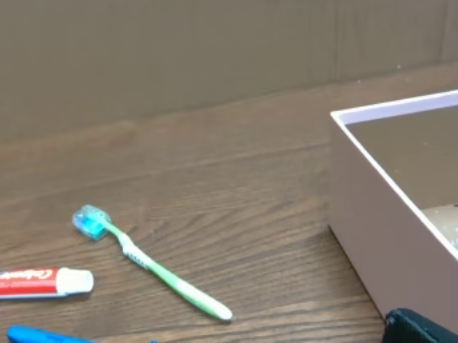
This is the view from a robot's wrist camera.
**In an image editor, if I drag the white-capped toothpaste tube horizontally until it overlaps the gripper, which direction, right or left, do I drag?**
Right.

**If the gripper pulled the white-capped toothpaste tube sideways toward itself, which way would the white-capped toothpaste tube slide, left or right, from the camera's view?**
Right.

